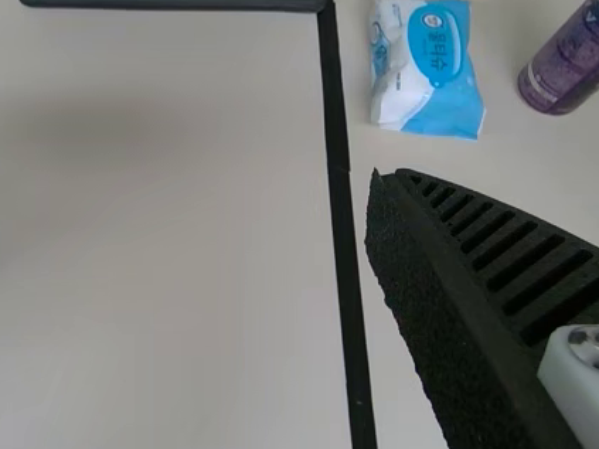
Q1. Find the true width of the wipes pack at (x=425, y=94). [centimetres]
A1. 8 cm

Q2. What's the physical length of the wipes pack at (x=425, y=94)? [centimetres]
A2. 12 cm

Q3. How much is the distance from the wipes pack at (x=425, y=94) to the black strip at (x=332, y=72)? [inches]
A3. 4 in

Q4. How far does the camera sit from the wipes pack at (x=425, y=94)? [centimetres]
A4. 45 cm

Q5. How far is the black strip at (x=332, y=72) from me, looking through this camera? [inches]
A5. 20 in

